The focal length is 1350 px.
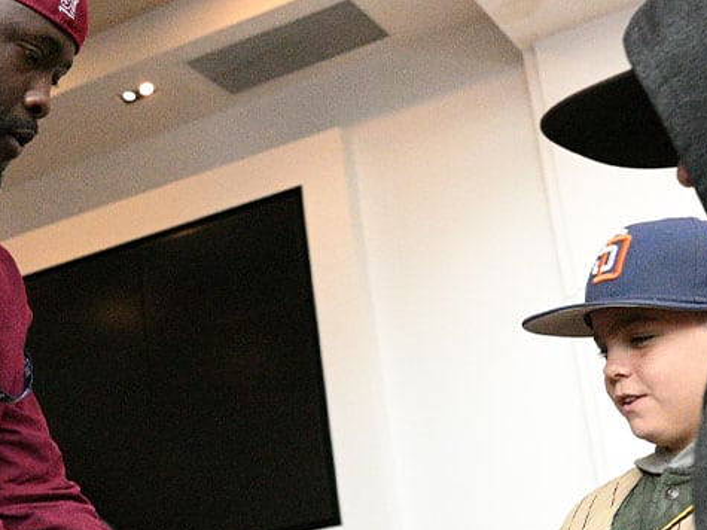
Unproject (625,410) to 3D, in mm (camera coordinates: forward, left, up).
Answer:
(2225, -442, -237)

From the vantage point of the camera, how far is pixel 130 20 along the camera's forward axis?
786 centimetres

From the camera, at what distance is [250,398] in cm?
759

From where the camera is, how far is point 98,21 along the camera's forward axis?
25.7ft

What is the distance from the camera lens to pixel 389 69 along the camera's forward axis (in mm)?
7911

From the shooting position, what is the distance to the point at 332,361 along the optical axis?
7.48 metres

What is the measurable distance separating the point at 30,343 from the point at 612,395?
6489 mm

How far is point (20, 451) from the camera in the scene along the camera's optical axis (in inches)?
80.7

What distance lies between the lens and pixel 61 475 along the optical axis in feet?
7.12

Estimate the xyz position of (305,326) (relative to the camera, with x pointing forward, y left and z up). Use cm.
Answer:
(758, 27, -35)

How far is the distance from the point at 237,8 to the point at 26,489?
5.70 m

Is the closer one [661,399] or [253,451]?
[661,399]

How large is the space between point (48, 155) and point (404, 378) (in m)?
2.92

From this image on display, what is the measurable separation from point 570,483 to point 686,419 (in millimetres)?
4683

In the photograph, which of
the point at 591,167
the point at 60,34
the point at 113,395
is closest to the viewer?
the point at 60,34

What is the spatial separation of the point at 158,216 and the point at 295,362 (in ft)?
4.66

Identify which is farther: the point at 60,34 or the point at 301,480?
the point at 301,480

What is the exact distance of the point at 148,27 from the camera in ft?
25.5

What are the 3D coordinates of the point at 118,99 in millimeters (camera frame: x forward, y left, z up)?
(8041, 1406, 989)

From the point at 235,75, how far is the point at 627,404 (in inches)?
239

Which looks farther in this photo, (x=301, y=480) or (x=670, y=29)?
(x=301, y=480)

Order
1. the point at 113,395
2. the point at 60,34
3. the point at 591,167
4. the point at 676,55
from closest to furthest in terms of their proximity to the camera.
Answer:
the point at 676,55
the point at 60,34
the point at 591,167
the point at 113,395

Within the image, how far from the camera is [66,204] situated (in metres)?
8.92
